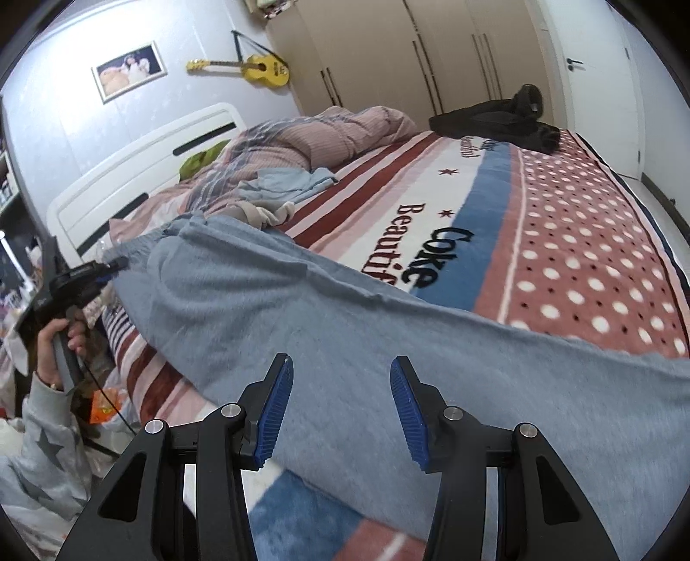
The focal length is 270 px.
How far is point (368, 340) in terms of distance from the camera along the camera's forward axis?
9.02 inches

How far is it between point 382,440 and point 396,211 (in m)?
0.40

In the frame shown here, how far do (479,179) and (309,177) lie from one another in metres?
0.56

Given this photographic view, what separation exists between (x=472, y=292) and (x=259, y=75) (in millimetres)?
2354

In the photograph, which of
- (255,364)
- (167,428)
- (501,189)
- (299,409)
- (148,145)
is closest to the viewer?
(167,428)

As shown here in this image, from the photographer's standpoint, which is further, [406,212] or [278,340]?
[406,212]

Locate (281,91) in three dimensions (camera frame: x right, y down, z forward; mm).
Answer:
(-511, -1839, 1855)

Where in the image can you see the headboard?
(130, 173)

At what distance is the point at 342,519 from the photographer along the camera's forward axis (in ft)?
0.46

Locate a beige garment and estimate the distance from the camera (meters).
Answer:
[268,214], 0.365 meters

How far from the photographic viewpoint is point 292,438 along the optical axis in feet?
0.62

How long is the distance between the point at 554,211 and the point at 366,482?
17.67 inches

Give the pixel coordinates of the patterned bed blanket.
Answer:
(582, 242)

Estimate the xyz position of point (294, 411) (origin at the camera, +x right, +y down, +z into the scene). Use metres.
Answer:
(-0.036, 0.096, 0.203)

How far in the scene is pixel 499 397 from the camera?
154 mm

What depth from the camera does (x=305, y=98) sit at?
6.288 feet

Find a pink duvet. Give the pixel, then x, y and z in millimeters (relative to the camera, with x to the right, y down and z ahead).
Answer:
[328, 138], at (-36, -566, 851)

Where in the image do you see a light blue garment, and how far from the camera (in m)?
[285, 181], 0.799 m

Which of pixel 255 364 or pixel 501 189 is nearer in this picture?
pixel 255 364

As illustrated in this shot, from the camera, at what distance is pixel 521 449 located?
5.3 centimetres

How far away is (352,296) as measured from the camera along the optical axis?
25.6 cm

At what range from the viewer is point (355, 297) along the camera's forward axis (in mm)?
255

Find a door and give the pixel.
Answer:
[600, 78]
